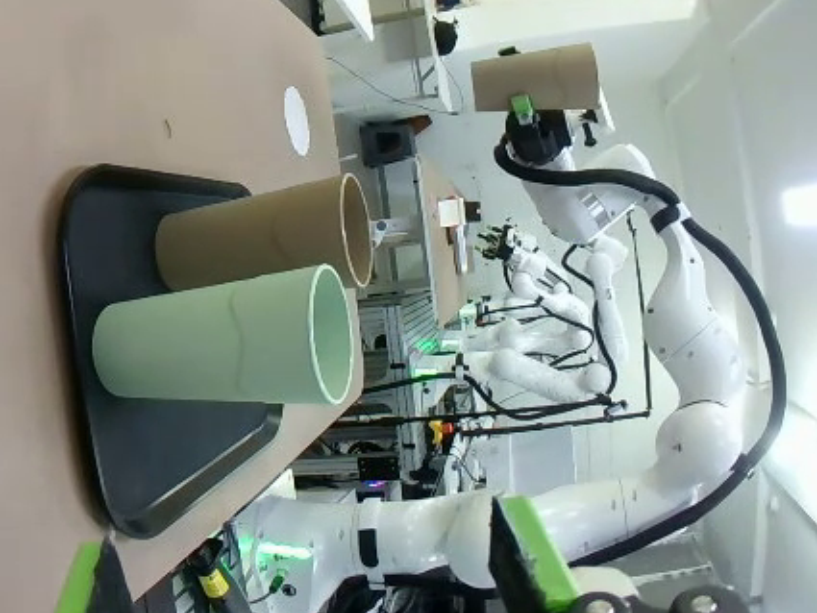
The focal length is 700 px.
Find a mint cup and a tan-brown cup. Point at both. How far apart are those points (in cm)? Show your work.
Mint cup: pixel (268, 339), depth ≈ 38.6 cm
Tan-brown cup: pixel (312, 223), depth ≈ 47.9 cm
Difference in the image plane ≈ 7.4 cm
Depth difference = 47.9 - 38.6 = 9.3 cm
Distance = √(difference in the image plane² + depth difference²) = √(7.4² + 9.3²) = 11.9 cm
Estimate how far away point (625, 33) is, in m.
4.112
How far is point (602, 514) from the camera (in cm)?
88.4
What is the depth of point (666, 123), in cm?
460.6
